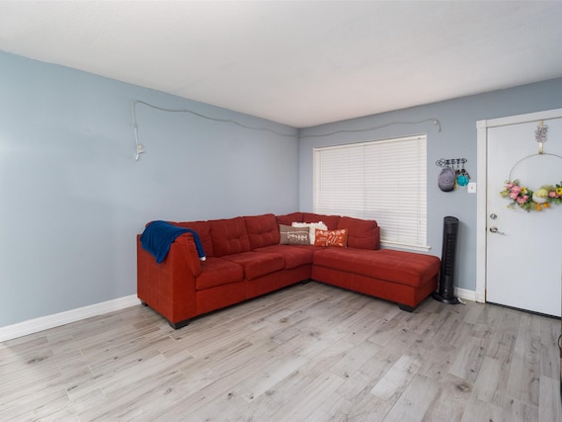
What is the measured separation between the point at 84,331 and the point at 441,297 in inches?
152

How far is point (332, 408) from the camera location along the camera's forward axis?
173cm

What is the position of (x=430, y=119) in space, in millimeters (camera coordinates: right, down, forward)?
(1963, -1214, 3837)

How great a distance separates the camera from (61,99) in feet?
8.75

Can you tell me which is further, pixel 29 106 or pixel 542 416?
pixel 29 106

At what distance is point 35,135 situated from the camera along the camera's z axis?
2527mm

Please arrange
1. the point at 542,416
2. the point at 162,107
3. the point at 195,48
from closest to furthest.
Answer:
the point at 542,416 < the point at 195,48 < the point at 162,107

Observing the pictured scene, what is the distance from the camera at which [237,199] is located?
4.29 m

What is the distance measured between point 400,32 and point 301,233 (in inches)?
113

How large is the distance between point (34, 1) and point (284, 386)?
299 centimetres

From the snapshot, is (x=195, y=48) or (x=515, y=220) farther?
(x=515, y=220)

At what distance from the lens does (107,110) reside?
2952 millimetres

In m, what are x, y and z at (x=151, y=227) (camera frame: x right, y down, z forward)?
(-1.37, 0.18, 2.94)

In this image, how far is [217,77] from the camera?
2.95 metres

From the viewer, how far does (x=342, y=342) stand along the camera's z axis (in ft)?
8.22

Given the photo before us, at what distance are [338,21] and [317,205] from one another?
3.45 metres

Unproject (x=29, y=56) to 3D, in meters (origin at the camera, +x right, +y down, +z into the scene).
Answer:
(-2.27, -1.39, 2.46)

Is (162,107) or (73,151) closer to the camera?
(73,151)

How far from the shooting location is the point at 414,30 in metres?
2.12

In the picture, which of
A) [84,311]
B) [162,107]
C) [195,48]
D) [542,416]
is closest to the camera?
[542,416]

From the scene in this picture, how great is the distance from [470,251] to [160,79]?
4.10 m

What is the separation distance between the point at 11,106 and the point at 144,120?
1.15m

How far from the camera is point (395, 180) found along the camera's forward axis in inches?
165
